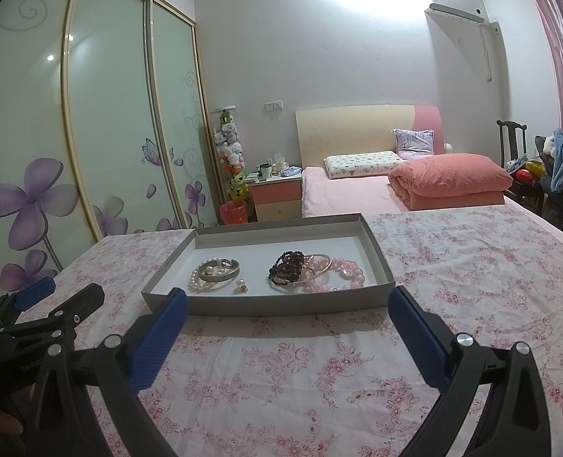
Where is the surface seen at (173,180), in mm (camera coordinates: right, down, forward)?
(-775, -342, 1590)

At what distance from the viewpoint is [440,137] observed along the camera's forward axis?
1.902 metres

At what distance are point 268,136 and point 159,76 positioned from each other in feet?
3.868

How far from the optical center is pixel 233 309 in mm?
271

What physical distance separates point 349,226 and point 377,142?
6.444ft

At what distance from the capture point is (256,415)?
15.9 cm

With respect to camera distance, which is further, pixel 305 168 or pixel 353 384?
pixel 305 168

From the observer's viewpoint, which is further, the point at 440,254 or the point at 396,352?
the point at 440,254

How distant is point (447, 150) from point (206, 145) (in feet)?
7.872

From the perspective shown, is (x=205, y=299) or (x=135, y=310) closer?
(x=205, y=299)

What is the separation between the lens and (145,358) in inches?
2.64

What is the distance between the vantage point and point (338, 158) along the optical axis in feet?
6.616

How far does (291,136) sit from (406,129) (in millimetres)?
1120

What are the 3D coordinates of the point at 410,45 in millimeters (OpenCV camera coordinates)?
(1272, -1822, 1632)

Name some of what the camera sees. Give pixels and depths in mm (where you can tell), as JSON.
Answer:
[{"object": "silver bangle", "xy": [221, 275]}, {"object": "pearl bracelet", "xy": [196, 286]}, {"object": "shallow grey tray", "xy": [250, 304], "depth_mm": 263}, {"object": "floral cloth", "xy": [486, 265], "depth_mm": 262}, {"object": "small pearl earring", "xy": [240, 286], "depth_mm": 333}, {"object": "pink bead bracelet", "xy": [345, 271]}]

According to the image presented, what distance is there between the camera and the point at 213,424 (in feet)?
0.496

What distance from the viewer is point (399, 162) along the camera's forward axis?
1726 mm

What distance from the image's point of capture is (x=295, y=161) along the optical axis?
2284 millimetres
